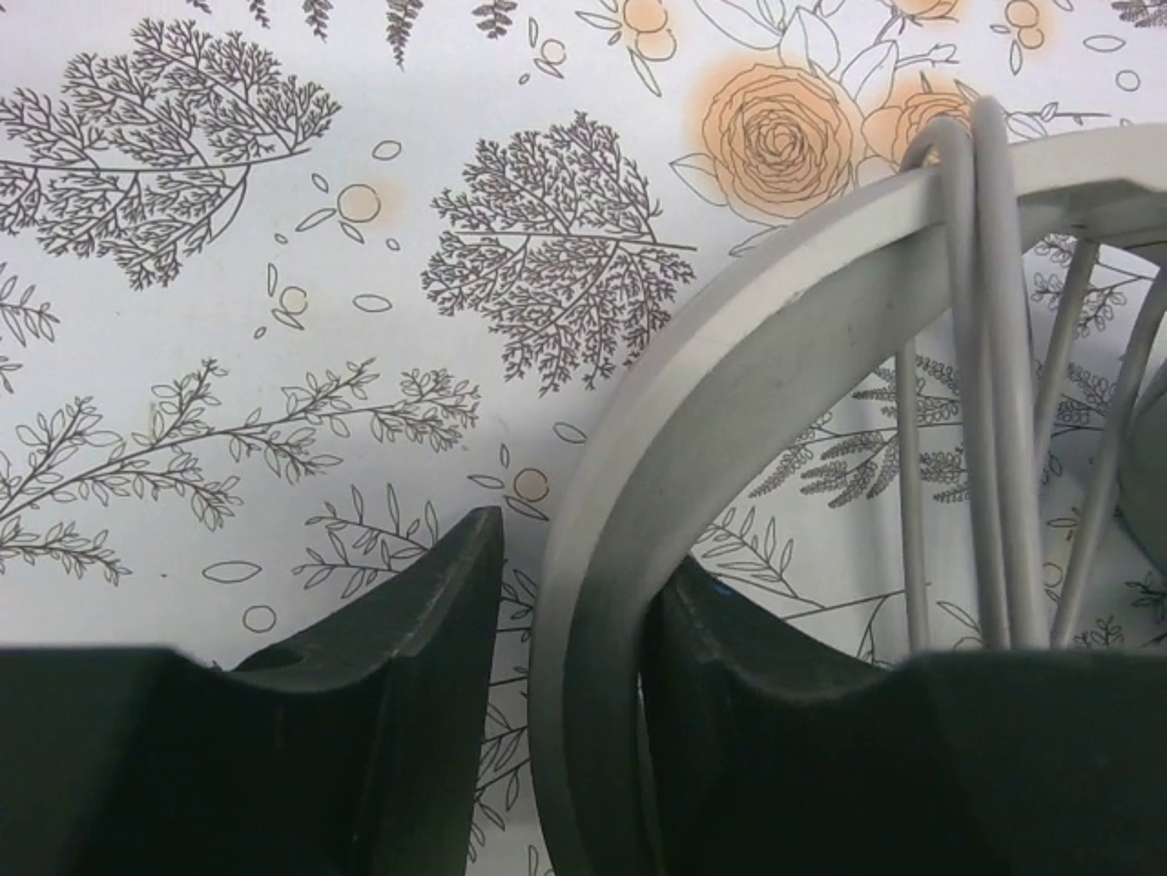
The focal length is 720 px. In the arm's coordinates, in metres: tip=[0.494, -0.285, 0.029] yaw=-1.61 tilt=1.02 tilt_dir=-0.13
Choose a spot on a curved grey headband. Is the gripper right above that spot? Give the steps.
Curved grey headband: at (730, 345)
Where the gripper would land: (562, 531)
Gap right in the image ≈ 0.015 m
Gap up in the image ≈ 0.025 m
Image right, in the arm's axes = (cos(yaw), sin(yaw)) = (cos(-1.61), sin(-1.61)) = (-0.039, -0.999)
Image up, in the arm's axes = (-sin(yaw), cos(yaw)) = (0.999, -0.039)
Move = gap right · image right + gap up · image up = 0.015 · (-0.039, -0.999) + 0.025 · (0.999, -0.039) = (0.024, -0.016) m
New position = tip + move = (0.494, -0.285) + (0.024, -0.016) = (0.518, -0.301) m
Length of the move = √(0.024² + (-0.016)²) = 0.029 m
Lined up (within 0.02 m)? 0.029 ≥ 0.02, so no
